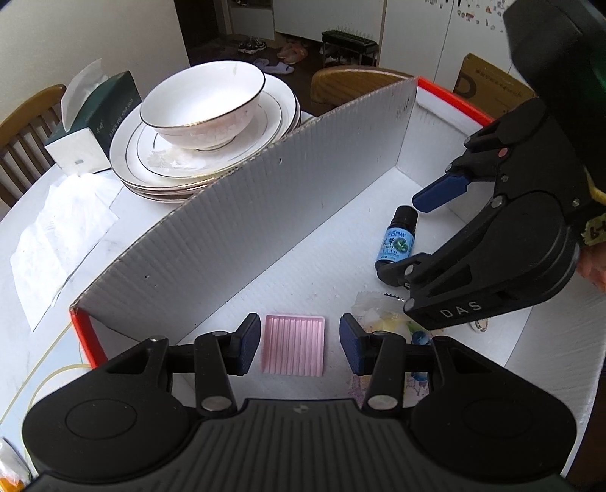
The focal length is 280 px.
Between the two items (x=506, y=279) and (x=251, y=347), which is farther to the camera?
(x=251, y=347)

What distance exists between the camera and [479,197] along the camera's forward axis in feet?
0.686

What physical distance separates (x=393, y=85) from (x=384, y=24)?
1.757 meters

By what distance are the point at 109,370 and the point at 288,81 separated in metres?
2.028

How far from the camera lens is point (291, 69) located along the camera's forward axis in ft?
5.756

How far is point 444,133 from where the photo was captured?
20.0 cm

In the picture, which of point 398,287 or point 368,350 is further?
point 398,287

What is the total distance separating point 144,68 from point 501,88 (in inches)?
64.34

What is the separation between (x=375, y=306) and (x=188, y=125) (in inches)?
7.35

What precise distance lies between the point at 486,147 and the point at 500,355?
0.538 ft

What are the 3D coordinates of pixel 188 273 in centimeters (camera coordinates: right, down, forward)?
(-6.4, 1.2, 15.2)

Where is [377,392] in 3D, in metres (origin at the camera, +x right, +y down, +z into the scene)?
(0.020, 0.036, 0.065)

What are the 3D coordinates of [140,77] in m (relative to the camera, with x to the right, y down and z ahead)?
(-0.619, -0.677, 0.815)

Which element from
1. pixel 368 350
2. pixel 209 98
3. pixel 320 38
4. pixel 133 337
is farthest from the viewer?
pixel 320 38

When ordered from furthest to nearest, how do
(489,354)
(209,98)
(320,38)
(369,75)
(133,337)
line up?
(320,38) > (369,75) > (209,98) > (489,354) > (133,337)

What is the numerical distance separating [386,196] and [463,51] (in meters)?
1.573

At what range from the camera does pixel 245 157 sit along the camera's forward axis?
246 mm

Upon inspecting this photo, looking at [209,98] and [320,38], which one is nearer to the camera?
[209,98]

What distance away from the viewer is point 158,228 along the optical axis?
117 mm

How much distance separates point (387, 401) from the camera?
0.061 metres

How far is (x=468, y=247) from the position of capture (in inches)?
4.55

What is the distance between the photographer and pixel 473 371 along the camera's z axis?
0.072 metres

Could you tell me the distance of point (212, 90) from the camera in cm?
24.1
